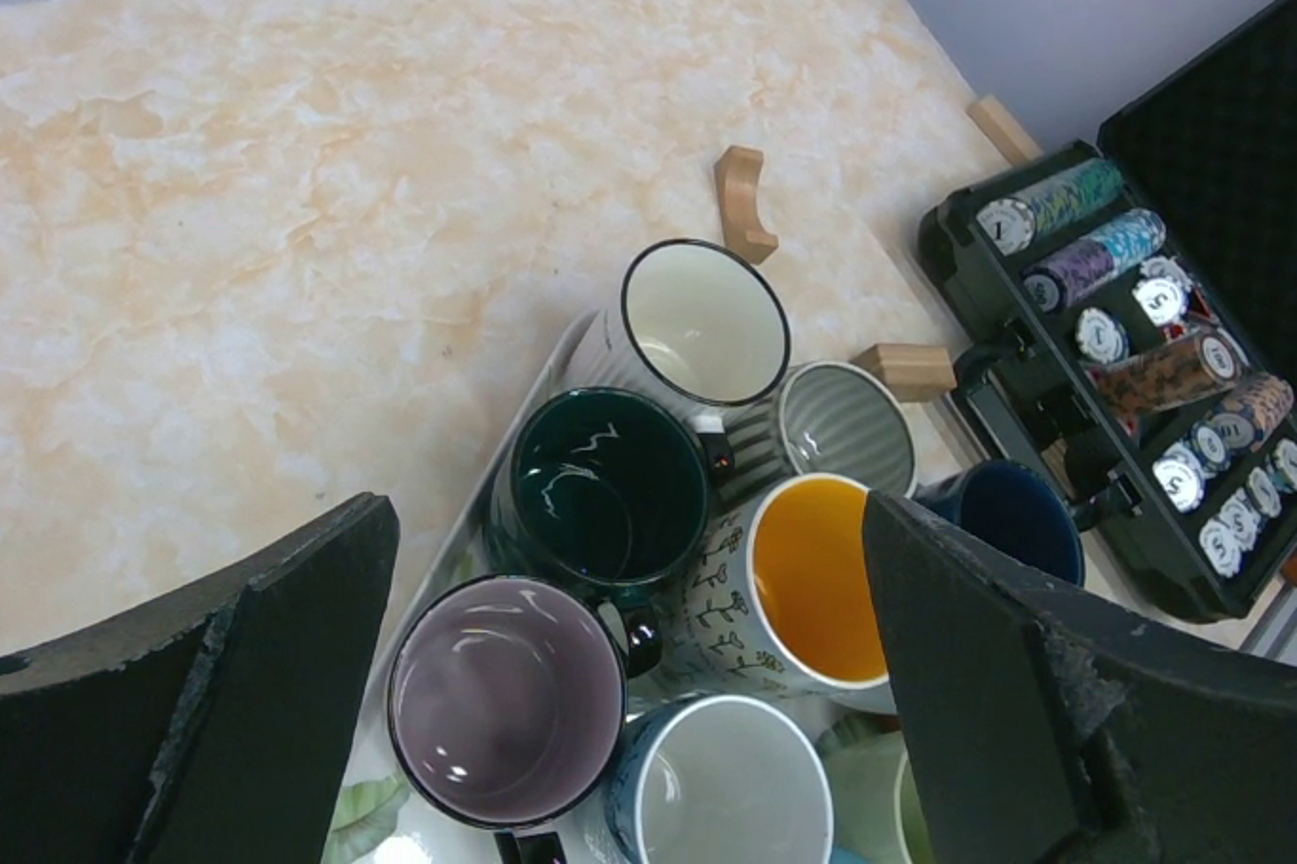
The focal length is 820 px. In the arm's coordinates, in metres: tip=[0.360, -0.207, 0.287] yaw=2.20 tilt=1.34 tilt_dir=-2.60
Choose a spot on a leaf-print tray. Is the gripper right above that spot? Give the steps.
Leaf-print tray: pixel (392, 815)
Going straight down, the gripper lands at: (426, 687)
Error right in the picture ≈ -0.006 m
Error up in the picture ≈ -0.051 m
Picture right, in the arm's axes = (cos(yaw), sin(yaw)) = (cos(2.20), sin(2.20)) = (-0.589, 0.808)
Picture up, in the arm's axes = (-sin(yaw), cos(yaw)) = (-0.808, -0.589)
Move = error right × picture right + error up × picture up = -0.006 × (-0.589, 0.808) + (-0.051) × (-0.808, -0.589) = (0.045, 0.025) m
Target = tip + move = (0.360, -0.207) + (0.045, 0.025) = (0.405, -0.182) m
Length of the move = √(0.045² + 0.025²) = 0.051 m
Lined up (within 0.02 m)? 0.051 ≥ 0.02, so no
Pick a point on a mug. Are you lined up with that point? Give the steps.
Mug: pixel (800, 574)
Going straight down, the gripper lands at: (426, 687)
Error right in the picture ≈ 0.156 m
Error up in the picture ≈ 0.051 m
Picture right, in the arm's axes = (cos(yaw), sin(yaw)) = (cos(2.20), sin(2.20)) = (-0.589, 0.808)
Picture up, in the arm's axes = (-sin(yaw), cos(yaw)) = (-0.808, -0.589)
Move = error right × picture right + error up × picture up = 0.156 × (-0.589, 0.808) + 0.051 × (-0.808, -0.589) = (-0.133, 0.096) m
Target = tip + move = (0.360, -0.207) + (-0.133, 0.096) = (0.227, -0.111) m
Length of the move = √((-0.133)² + 0.096²) = 0.164 m
Lined up (within 0.02 m)? 0.164 ≥ 0.02, so no
